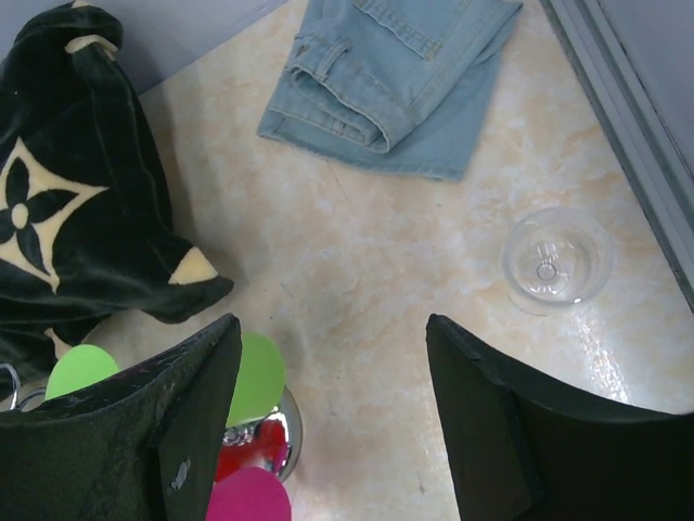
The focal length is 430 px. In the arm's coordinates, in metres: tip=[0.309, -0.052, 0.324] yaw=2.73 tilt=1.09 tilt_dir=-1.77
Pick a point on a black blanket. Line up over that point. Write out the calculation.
Black blanket: pixel (90, 246)
Where the gripper would land: (453, 335)
Error right in the image ≈ -0.322 m
Error up in the image ≈ 0.081 m
Image right, in the arm's axes = (cos(yaw), sin(yaw)) = (cos(2.73), sin(2.73)) = (-0.916, 0.400)
Image up, in the arm's axes = (-sin(yaw), cos(yaw)) = (-0.400, -0.916)
Move = error right × image right + error up × image up = -0.322 × (-0.916, 0.400) + 0.081 × (-0.400, -0.916) = (0.263, -0.203) m
Goal = tip + move = (0.309, -0.052) + (0.263, -0.203) = (0.572, -0.255) m
Length of the move = √(0.263² + (-0.203)²) = 0.332 m
Already lined up (within 0.02 m)? 0.332 ≥ 0.02, so no
